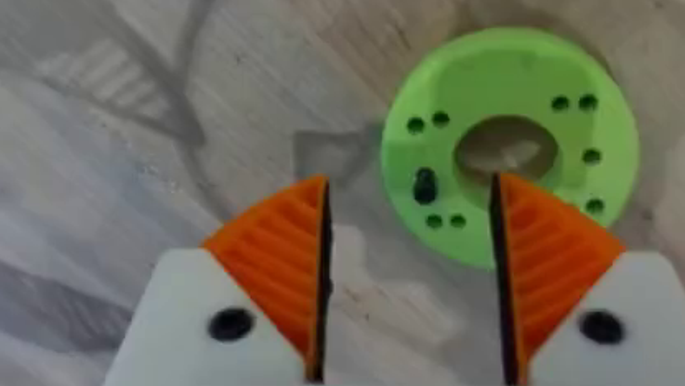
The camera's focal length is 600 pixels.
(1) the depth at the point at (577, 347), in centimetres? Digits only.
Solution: 13.1
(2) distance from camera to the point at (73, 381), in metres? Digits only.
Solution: 0.333
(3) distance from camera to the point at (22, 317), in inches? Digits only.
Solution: 12.5
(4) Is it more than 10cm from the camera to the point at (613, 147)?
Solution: yes
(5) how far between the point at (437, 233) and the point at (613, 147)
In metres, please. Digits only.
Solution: 0.071
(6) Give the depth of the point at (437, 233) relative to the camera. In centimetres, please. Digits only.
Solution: 22.8
